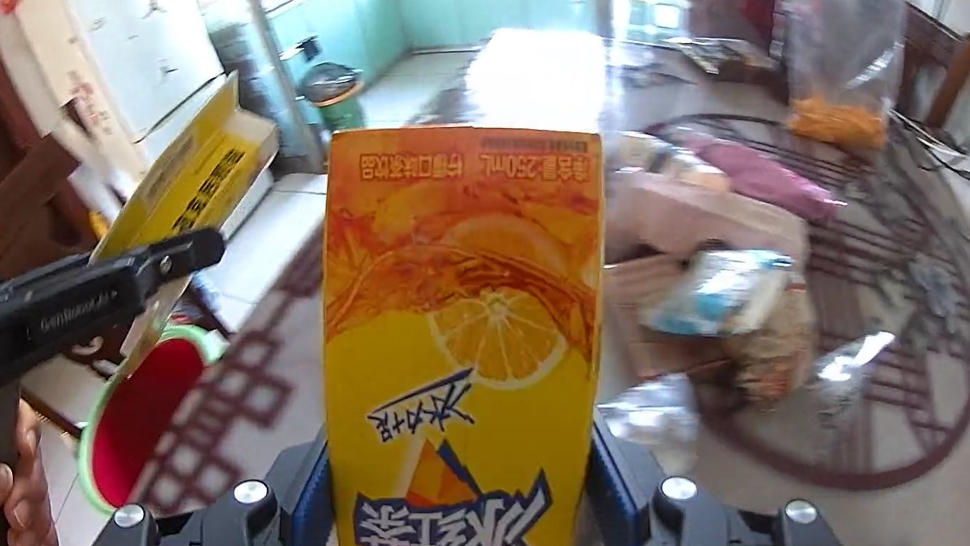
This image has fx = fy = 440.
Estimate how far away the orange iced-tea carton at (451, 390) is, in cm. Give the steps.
Real size ≈ 5.6 cm
Edges: (323, 387), (595, 394)
Size in the image = √((595 − 323)² + (394 − 387)²) = 272 px
Depth = focal length × real size / size in the image = 440 × 5.6 / 272 = 9.1 cm
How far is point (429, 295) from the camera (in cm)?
8.6
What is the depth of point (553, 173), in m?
0.081
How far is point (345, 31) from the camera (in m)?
2.062
